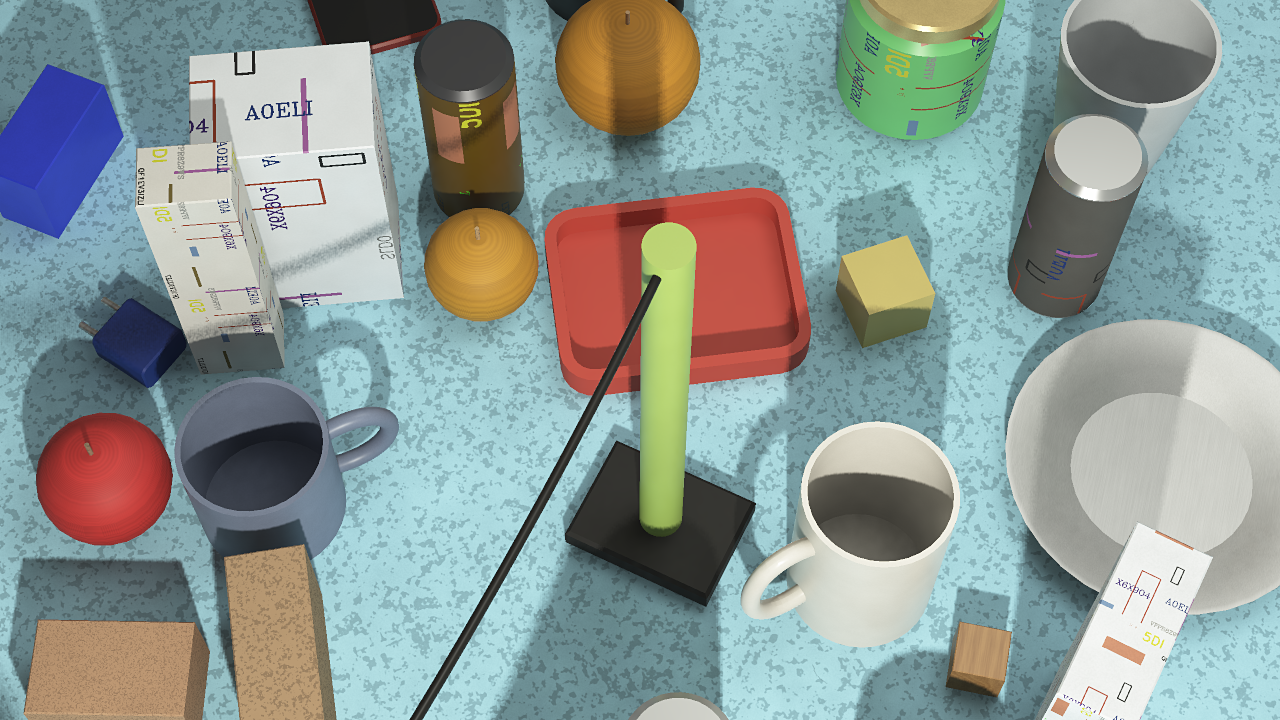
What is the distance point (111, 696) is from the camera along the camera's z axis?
1065mm

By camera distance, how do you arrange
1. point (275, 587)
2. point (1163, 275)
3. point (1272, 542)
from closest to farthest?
1. point (275, 587)
2. point (1272, 542)
3. point (1163, 275)

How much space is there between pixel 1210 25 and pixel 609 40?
331 mm

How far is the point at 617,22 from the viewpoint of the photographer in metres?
1.213

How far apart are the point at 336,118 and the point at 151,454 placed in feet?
0.657

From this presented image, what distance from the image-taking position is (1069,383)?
118.2 centimetres

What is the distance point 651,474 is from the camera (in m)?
1.070

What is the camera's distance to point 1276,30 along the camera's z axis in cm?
130.7

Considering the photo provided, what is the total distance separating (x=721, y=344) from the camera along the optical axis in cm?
120.4

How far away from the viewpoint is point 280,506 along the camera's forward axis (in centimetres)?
108.0

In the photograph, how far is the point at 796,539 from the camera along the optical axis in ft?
3.541

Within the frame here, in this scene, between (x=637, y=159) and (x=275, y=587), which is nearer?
(x=275, y=587)

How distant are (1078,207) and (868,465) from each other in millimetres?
171

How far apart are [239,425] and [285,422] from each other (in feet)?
0.080

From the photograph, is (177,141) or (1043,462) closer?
(1043,462)

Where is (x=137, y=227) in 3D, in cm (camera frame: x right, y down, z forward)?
(-28.9, -7.6, 124.1)

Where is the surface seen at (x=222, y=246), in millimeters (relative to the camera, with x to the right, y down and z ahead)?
(-209, -57, 1077)
